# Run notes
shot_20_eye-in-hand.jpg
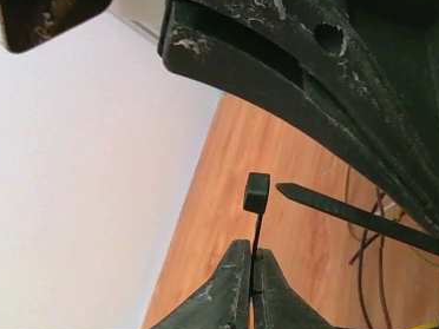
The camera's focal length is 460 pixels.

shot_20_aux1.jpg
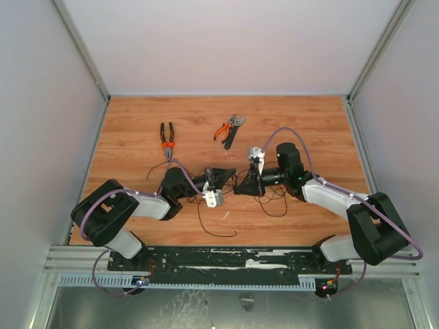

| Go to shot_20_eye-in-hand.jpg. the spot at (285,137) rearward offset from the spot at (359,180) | 16.7 cm |
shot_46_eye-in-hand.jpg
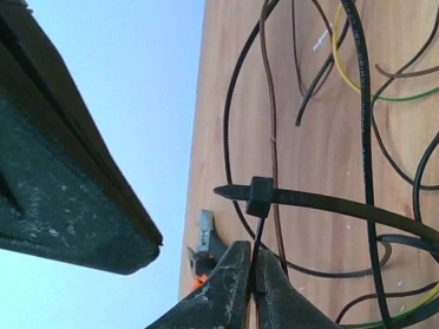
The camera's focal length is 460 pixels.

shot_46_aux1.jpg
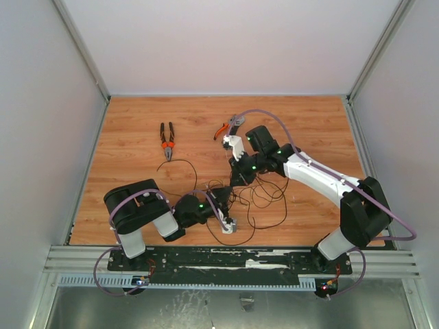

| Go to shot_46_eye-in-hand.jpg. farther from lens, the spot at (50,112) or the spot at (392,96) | The spot at (392,96) |
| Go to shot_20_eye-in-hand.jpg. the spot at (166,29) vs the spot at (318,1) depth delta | 2.6 cm |
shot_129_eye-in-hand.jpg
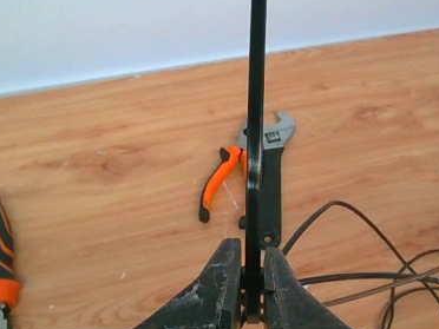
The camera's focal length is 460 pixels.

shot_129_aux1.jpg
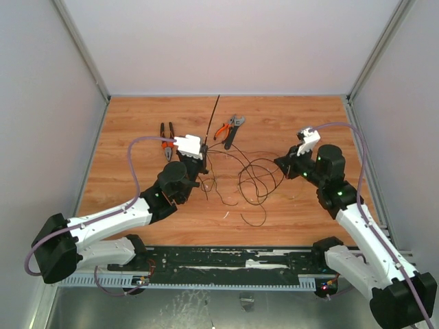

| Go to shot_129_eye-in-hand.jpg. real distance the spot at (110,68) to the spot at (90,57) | 2.9 cm |
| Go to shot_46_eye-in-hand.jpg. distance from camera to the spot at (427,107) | 19.1 cm |
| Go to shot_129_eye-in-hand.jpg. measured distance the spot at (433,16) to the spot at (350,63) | 18.8 cm |
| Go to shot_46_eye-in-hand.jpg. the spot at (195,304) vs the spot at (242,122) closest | The spot at (195,304) |
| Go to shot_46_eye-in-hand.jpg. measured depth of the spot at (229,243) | 44.1 cm |
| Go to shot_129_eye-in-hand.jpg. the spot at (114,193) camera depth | 48.2 cm |
